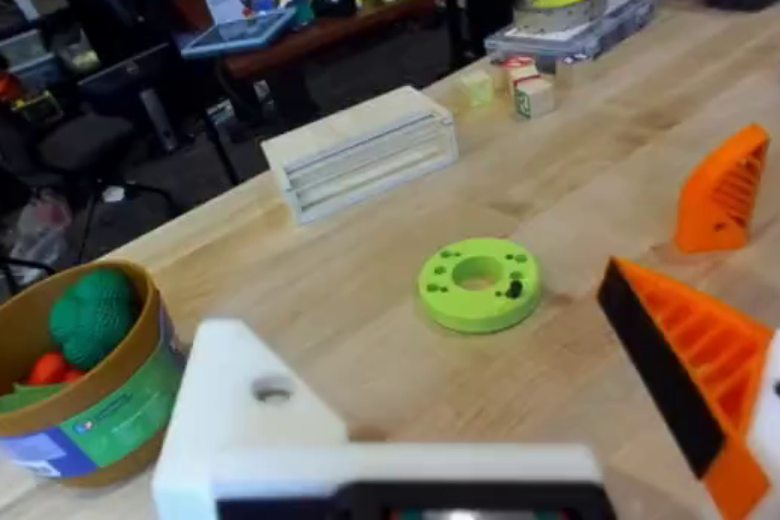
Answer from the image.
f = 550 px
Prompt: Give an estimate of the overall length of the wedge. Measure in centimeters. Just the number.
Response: 8.3

